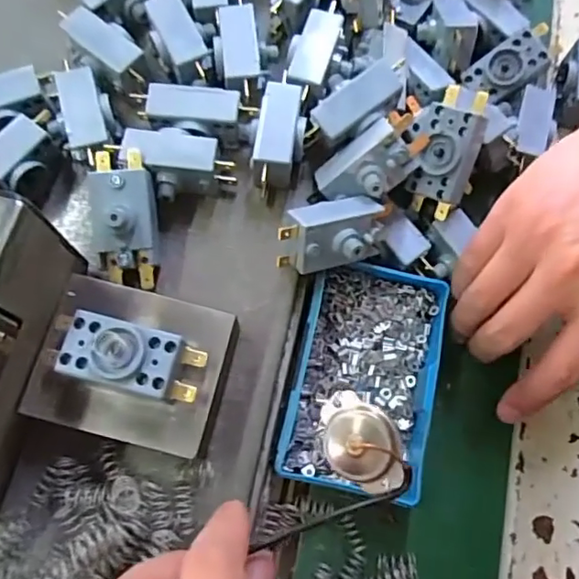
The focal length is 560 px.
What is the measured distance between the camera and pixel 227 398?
27.5 cm

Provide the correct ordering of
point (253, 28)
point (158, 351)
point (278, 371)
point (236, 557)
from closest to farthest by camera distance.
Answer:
point (236, 557) → point (158, 351) → point (278, 371) → point (253, 28)

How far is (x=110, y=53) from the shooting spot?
0.299 meters

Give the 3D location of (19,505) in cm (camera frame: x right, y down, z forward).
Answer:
(-12.3, 9.8, 25.6)

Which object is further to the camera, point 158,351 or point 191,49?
point 191,49

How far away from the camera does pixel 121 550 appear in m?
0.231

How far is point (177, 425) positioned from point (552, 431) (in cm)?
19.8

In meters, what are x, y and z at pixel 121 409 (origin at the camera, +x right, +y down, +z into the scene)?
(-0.073, 0.052, 0.246)

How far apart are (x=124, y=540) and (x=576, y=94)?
13.38 inches

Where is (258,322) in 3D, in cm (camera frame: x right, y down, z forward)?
(-1.5, 1.7, 28.2)

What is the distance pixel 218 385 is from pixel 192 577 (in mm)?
103

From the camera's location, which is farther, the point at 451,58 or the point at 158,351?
the point at 451,58

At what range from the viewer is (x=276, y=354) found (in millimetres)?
279

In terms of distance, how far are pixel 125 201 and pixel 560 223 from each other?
19.8cm

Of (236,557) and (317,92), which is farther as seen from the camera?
(317,92)

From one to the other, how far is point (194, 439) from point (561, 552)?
7.59 inches

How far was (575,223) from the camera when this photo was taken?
0.799ft

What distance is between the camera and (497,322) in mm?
261

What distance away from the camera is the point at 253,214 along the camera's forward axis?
11.85 inches

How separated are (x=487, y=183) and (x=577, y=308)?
0.117m

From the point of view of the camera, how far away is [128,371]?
230 mm

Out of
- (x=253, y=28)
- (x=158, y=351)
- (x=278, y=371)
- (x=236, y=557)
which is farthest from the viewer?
(x=253, y=28)

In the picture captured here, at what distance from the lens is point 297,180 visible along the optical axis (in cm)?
30.4
